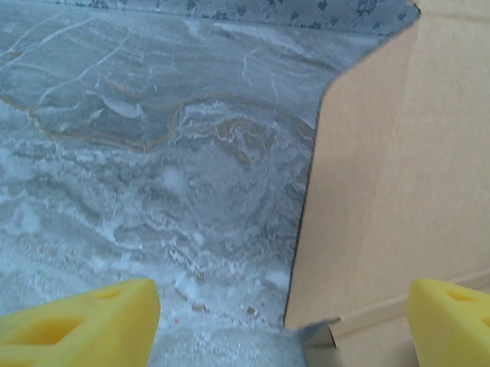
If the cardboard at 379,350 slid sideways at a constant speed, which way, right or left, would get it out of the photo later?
left
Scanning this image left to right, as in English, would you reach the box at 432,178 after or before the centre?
after
